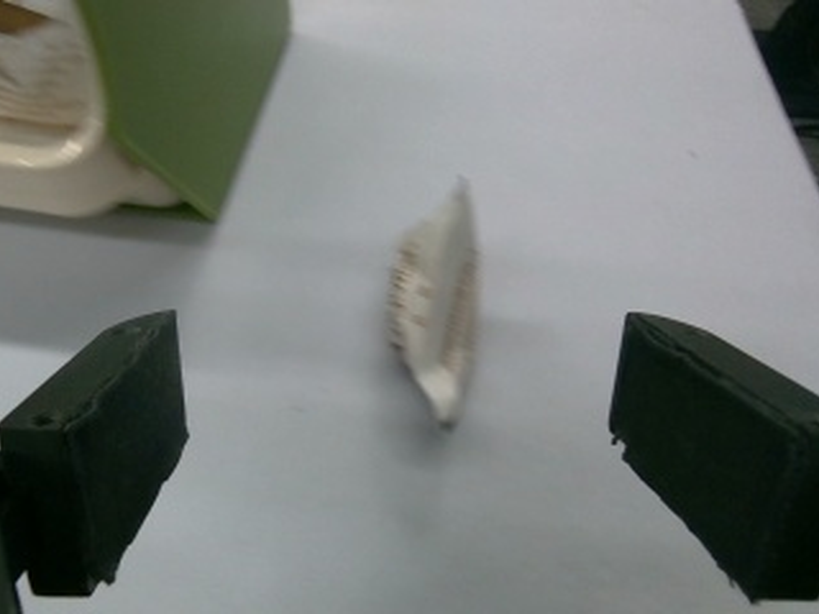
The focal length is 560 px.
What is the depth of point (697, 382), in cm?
7.5
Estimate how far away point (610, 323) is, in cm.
17.2
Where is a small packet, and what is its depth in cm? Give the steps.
Pixel: (436, 300)
Opposite edges: (433, 211), (433, 415)
Apparent size = 415 − 211 = 204 px
True size ≈ 5.4 cm
Distance from the camera = focal length × true size / apparent size = 560 × 5.4 / 204 = 14.8 cm
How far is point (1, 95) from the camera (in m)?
0.14
